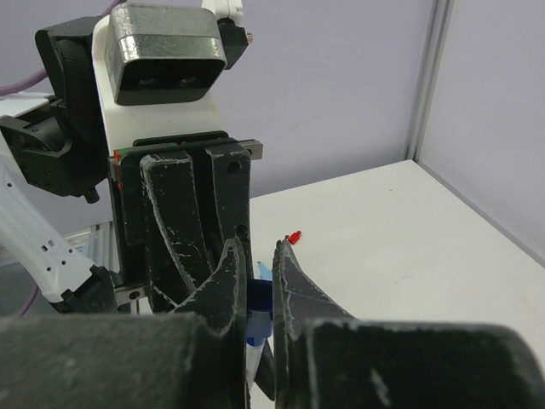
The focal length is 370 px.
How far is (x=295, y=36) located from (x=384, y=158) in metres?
0.416

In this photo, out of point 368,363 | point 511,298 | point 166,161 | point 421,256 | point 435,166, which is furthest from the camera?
point 435,166

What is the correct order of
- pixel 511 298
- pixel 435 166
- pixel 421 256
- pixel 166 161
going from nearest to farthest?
pixel 166 161 → pixel 511 298 → pixel 421 256 → pixel 435 166

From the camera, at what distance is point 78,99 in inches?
8.76

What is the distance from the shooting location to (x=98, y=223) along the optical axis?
81.2 centimetres

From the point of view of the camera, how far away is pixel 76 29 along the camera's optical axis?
203 millimetres

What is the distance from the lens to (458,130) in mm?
810

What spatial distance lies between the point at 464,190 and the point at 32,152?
0.834 m

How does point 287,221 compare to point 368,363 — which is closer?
point 368,363

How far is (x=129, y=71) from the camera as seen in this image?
0.136 m

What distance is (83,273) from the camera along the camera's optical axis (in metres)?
0.488

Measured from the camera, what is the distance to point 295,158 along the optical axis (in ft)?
2.898

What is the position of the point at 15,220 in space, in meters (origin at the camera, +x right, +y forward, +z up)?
(-0.311, 0.437, -0.019)

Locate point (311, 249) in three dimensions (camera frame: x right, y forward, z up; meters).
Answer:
(0.075, 0.718, -0.087)

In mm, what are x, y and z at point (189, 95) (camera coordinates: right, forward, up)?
(-38, 166, 50)

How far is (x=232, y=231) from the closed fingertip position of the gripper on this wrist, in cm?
3.6

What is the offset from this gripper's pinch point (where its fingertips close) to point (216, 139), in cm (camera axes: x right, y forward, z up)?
(-2.4, 3.3, 5.0)

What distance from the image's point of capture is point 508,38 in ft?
2.122

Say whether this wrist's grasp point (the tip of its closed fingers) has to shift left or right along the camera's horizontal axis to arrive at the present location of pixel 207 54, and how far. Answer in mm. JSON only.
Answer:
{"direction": "left", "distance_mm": 21}

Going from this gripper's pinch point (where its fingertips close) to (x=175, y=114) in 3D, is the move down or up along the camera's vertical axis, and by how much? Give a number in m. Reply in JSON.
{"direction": "up", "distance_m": 0.060}

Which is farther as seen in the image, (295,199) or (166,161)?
(295,199)

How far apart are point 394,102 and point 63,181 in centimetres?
78.6

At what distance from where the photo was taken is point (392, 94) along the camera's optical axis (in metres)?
0.860

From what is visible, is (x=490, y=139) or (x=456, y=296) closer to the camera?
(x=456, y=296)

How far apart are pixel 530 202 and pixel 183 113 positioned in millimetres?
728

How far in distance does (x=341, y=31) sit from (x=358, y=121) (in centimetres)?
21.7

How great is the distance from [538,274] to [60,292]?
0.756 meters
